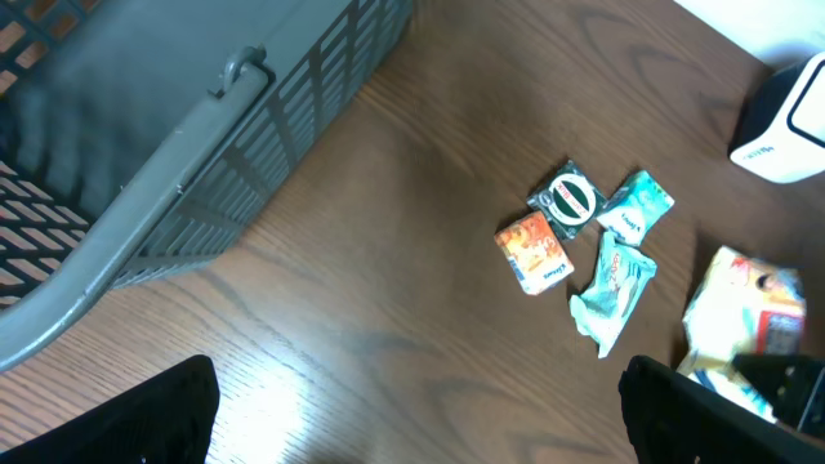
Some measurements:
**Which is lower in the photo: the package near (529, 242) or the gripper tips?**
In the photo, the gripper tips appear lower than the package near (529, 242).

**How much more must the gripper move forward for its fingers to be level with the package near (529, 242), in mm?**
Something like 311 mm.

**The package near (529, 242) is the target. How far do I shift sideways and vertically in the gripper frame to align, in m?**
The in-plane displacement from the gripper axis to the package near (529, 242) amounts to 0.117 m to the right and 0.127 m down.

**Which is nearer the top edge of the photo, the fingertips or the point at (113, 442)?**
The fingertips are nearer the top of the photo than the point at (113, 442).

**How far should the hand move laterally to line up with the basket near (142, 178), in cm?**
It comes to 9.6 cm to the left.

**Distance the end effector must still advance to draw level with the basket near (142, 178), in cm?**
Around 7.0 cm forward.

